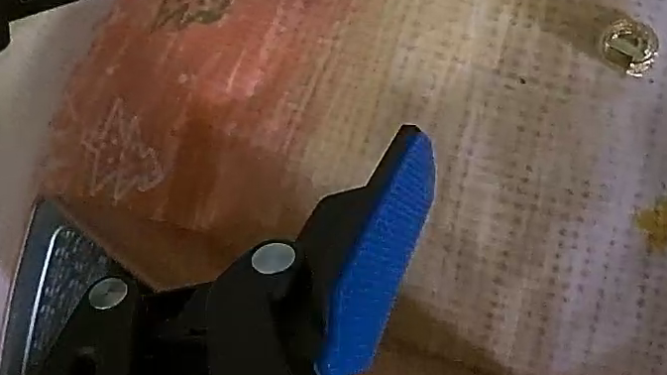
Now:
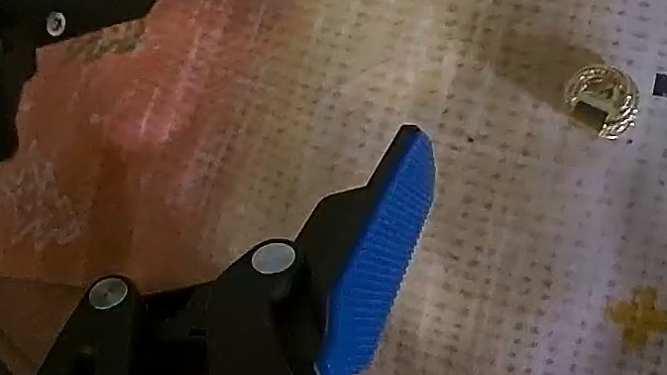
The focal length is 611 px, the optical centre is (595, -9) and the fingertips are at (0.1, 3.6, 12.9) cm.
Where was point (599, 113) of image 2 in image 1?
[627, 57]
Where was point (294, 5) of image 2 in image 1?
out of view
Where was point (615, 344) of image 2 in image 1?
[641, 246]
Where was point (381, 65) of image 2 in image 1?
[448, 24]
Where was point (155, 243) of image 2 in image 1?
[237, 181]
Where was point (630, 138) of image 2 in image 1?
[652, 78]
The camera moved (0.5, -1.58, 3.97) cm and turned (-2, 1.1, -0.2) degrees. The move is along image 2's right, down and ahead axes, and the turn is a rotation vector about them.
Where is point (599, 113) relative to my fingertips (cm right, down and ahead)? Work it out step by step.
Same point in image 1: (627, 57)
Lens distortion: small
Without the rotation = (627, 57) rotated by (2, -1.1, 0.2) degrees = (615, 36)
Parallax in y = 36 - 113 = -77 px
Pixels from centre = 36 - (-9) = 45 px
Depth = (focal length * move down - pixels from centre * move ahead) / parallax = (611 * (-1.58) - 45 * 3.97) / (-77) = (-965.38 - 178.65) / (-77) = -1144.03 / (-77) = 14.9 cm
Right of the camera = (x - centre x) * depth / focal length = (599 - 595) * 14.9 / 611 = 0.1 cm
Down from the camera = (y - centre y) * depth / focal length = (113 - (-9)) * 14.9 / 611 = 3.0 cm
Offset = (right, down, depth) - fingertips = (0.1, 3.0, 14.9) - (0.1, 3.6, 12.9) = (0.0, -0.6, 2.0) cm
Between the fingers? no
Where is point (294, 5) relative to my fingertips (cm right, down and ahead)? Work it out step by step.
Same point in image 1: out of view, so can't triangulate
Estimated depth ≈ 16.1 cm
Right of the camera ≈ -8.7 cm
Down from the camera ≈ 0.4 cm
Offset = (right, down, depth) - fingertips = (-8.7, 0.4, 16.1) - (0.1, 3.6, 12.9) = (-8.8, -3.2, 3.2) cm
Between the fingers? no
